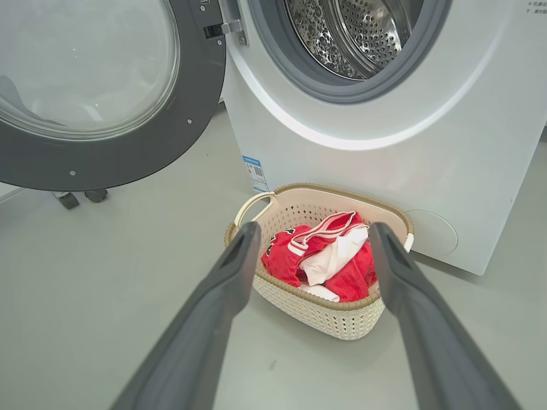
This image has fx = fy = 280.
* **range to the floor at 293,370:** 428 millimetres
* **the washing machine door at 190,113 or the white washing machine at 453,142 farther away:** the washing machine door
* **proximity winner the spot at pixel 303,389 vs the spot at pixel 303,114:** the spot at pixel 303,389
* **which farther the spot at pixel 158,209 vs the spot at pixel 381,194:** the spot at pixel 158,209
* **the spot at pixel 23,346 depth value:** 564 millimetres
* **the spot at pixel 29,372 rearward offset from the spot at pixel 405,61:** 145 millimetres
